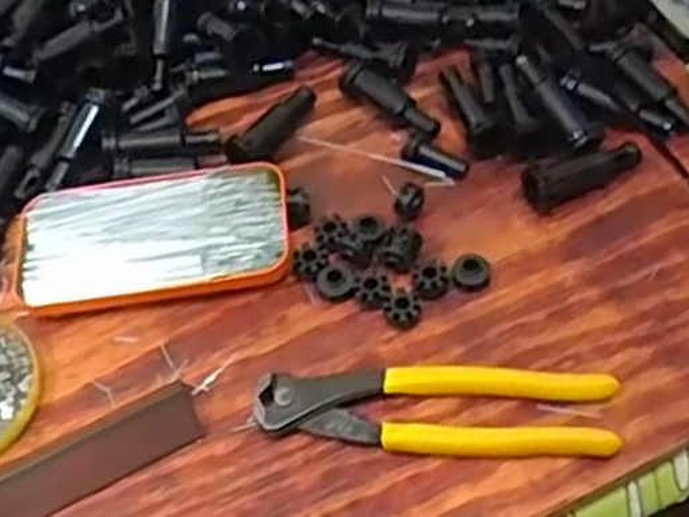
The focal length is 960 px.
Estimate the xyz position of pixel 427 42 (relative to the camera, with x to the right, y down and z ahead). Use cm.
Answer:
(5.2, -13.5, 60.1)

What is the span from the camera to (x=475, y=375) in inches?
17.97

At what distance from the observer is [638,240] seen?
0.499 m

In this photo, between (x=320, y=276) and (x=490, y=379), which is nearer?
(x=490, y=379)

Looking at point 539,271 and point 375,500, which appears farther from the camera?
point 539,271

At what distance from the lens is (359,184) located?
543 millimetres

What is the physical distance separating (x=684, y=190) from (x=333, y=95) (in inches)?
8.40

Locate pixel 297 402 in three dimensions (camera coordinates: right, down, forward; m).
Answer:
(-0.022, 0.068, 0.456)

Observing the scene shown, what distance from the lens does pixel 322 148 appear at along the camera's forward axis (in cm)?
56.7

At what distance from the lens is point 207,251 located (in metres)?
0.505

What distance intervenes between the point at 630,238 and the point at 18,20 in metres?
0.379

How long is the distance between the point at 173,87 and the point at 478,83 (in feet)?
0.604

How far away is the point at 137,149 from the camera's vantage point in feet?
1.832

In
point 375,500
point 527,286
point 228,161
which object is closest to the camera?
point 375,500

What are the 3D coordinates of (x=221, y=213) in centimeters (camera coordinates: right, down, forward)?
(-6.6, -2.4, 52.2)

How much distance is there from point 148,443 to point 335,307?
0.114 meters

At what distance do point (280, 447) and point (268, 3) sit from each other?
27.9 centimetres

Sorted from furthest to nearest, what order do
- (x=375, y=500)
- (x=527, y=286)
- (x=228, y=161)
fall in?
(x=228, y=161), (x=527, y=286), (x=375, y=500)

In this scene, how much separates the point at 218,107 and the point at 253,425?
22.5 centimetres

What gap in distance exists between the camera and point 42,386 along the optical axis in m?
0.489

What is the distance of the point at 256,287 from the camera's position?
0.507m

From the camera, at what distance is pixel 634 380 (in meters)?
0.456

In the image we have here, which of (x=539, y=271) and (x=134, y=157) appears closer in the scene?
(x=539, y=271)
